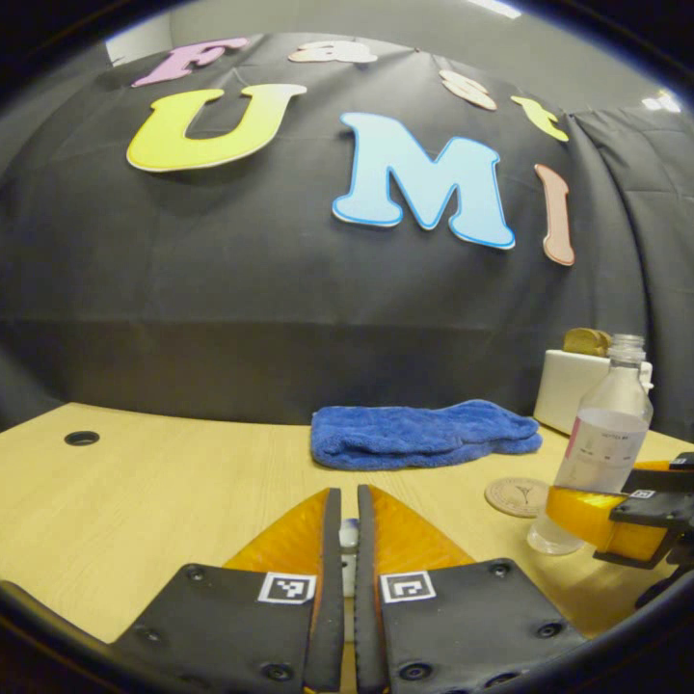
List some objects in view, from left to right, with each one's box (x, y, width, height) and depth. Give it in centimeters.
blue towel: [311, 400, 231, 70]; 38.7 cm
colorful letter cutout: [333, 113, 183, 137]; 46.8 cm
round wooden coaster: [484, 477, 65, 42]; 27.8 cm
colorful letter cutout: [534, 164, 40, 102]; 56.3 cm
white toaster: [534, 350, 119, 84]; 47.8 cm

